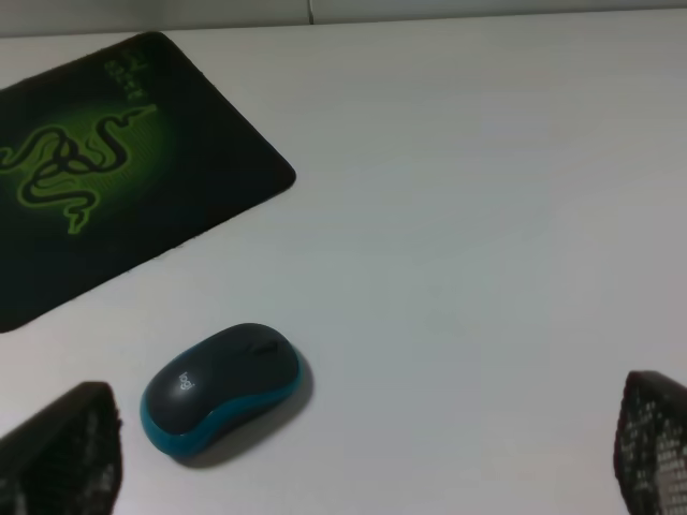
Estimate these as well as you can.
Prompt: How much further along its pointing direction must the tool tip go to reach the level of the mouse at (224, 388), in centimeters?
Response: 21.6

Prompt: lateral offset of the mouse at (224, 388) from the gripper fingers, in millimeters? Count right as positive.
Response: -71

